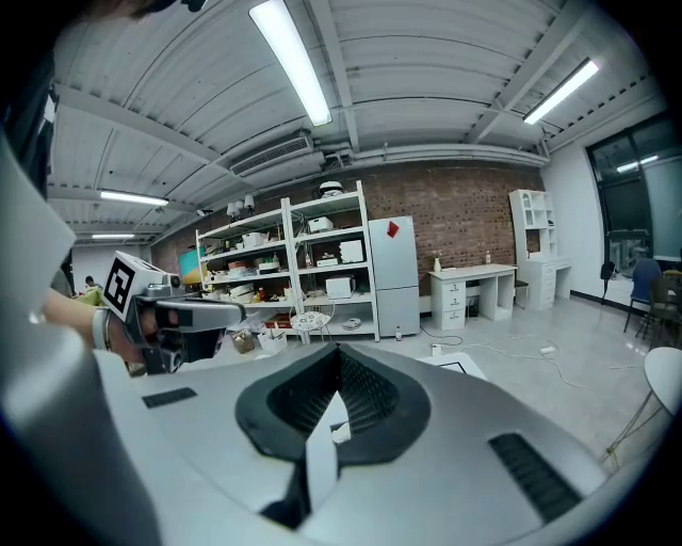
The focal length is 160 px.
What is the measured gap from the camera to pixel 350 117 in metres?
1.426

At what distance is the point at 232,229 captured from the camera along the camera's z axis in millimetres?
2388

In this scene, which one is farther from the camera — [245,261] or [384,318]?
[245,261]

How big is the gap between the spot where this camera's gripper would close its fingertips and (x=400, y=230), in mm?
1892

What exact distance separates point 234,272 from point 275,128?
2.116 m

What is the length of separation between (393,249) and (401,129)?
1818 mm

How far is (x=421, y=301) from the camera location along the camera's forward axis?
2.437 m

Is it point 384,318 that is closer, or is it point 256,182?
point 384,318

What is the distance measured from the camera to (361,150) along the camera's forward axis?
7.589 ft

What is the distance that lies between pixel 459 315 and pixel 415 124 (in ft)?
8.946

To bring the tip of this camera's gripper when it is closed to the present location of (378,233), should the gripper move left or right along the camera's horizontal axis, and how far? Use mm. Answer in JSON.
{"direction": "right", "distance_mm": 465}

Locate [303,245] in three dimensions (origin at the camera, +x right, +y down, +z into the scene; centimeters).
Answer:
(-60.0, -35.3, 257.9)

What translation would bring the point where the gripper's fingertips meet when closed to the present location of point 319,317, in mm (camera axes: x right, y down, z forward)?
(-236, 531, 1725)

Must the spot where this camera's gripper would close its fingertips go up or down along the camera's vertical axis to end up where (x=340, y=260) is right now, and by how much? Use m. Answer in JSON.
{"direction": "up", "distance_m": 0.152}

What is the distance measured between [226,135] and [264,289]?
2.472 m

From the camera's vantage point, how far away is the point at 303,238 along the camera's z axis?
79.12 inches

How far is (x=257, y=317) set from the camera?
2337 mm

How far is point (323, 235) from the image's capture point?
194.6cm

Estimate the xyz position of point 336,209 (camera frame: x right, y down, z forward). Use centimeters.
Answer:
(-5.6, -87.7, 236.1)

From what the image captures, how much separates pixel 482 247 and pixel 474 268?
44.6 cm

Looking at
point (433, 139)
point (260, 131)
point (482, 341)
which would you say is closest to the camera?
point (482, 341)

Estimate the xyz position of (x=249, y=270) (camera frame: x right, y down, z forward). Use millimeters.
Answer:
(-1455, 48, 2411)

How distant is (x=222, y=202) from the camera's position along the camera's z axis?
292.0 centimetres

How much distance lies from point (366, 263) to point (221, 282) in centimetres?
238.9

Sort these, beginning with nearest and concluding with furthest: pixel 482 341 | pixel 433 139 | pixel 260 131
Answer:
pixel 482 341
pixel 260 131
pixel 433 139

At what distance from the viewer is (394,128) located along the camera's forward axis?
183.5 cm

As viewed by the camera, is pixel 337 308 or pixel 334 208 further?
pixel 337 308
